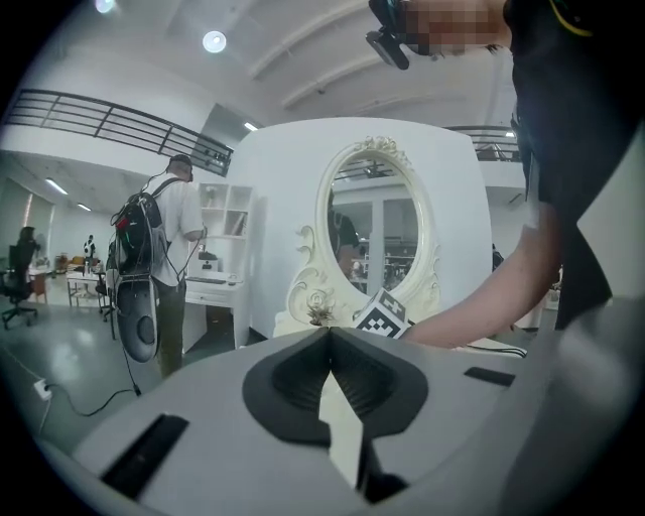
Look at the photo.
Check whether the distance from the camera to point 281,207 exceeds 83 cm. Yes.
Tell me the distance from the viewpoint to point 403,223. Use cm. I'd estimate 62.1 cm.
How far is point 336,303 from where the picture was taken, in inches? It's roughly 19.2 in from the lens.
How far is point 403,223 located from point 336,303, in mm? My estimate is 455 mm.
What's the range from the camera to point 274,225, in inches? The depth is 62.9 in.
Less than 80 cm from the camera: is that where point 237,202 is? No.
